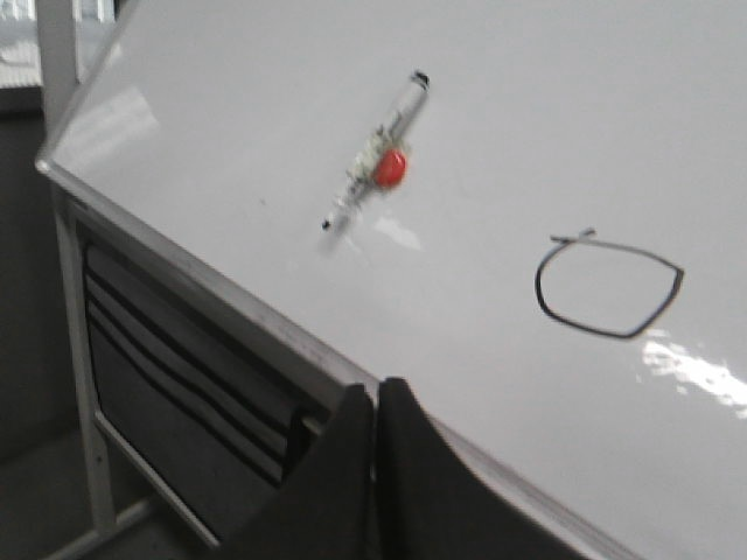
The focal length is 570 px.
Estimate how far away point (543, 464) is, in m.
0.34
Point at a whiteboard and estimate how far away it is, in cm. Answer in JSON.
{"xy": [572, 117], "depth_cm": 37.1}
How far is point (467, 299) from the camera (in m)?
0.38
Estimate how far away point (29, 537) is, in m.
1.10
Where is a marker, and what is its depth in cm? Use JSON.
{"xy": [379, 163], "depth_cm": 43.1}
